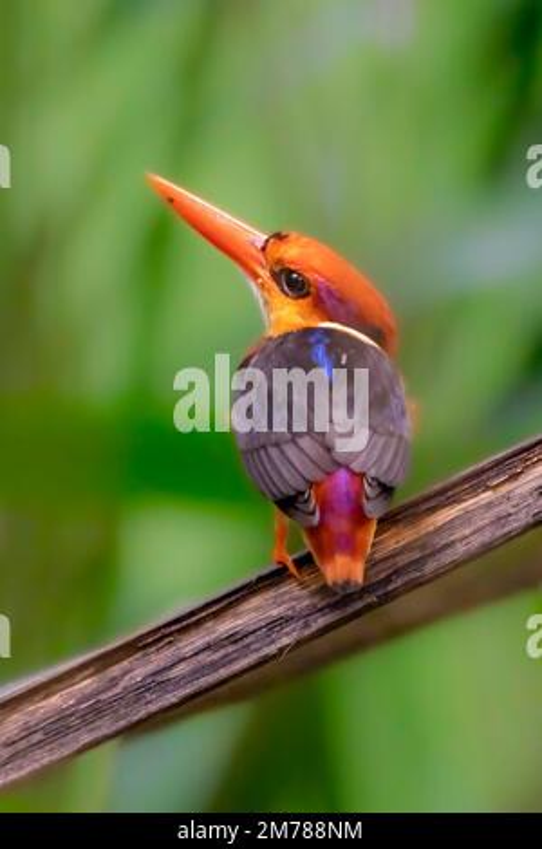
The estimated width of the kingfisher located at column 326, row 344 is 4.0 cm.
